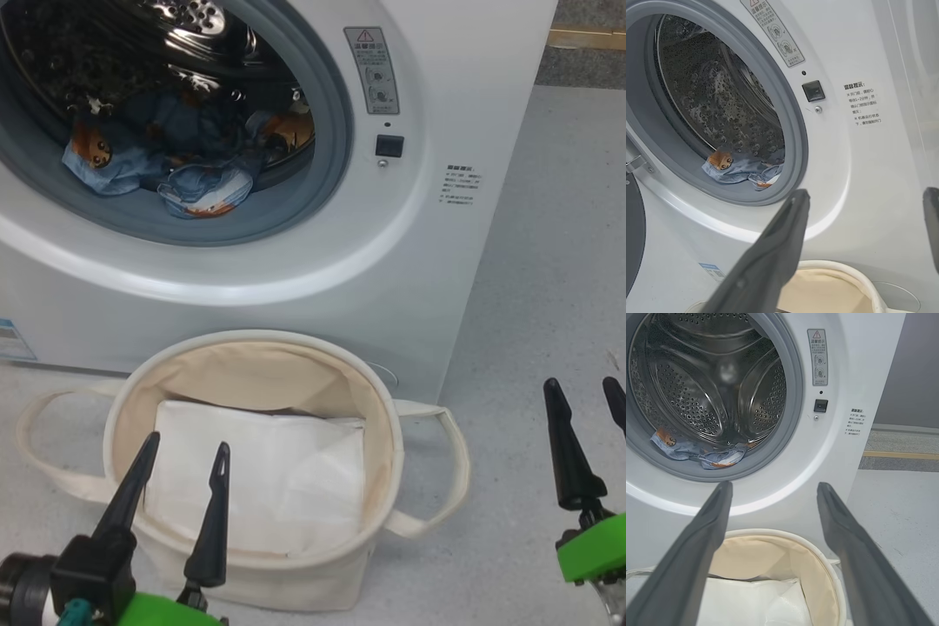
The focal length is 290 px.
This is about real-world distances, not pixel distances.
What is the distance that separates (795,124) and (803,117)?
0.59 inches

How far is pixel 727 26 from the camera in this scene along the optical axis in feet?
1.115

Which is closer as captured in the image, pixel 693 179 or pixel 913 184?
pixel 913 184

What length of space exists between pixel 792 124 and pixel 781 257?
11.68 inches

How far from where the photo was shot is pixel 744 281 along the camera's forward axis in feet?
0.240

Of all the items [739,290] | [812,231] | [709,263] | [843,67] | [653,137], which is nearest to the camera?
[739,290]

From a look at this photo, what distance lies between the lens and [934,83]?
1.314 feet

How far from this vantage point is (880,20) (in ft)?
0.790

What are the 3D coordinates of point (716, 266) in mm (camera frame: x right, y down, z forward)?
(-146, 252, 720)

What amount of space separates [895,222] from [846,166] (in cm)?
9.9

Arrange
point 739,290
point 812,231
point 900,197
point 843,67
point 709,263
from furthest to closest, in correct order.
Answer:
1. point 709,263
2. point 812,231
3. point 900,197
4. point 843,67
5. point 739,290

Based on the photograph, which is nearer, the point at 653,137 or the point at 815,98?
the point at 815,98

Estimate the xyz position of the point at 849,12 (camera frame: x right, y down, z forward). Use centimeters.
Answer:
(5.6, -12.6, 24.2)

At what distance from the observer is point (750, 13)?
1.043ft

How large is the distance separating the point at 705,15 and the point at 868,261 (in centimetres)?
39.4

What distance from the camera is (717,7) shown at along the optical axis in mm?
337

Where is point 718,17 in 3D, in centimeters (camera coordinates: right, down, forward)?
(-6.7, -15.2, 33.9)

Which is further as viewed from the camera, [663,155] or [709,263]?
[709,263]

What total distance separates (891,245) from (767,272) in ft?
1.173

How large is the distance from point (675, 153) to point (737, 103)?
286 millimetres

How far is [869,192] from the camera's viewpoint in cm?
34.8

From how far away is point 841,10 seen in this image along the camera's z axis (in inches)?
9.66

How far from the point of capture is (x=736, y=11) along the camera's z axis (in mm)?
325
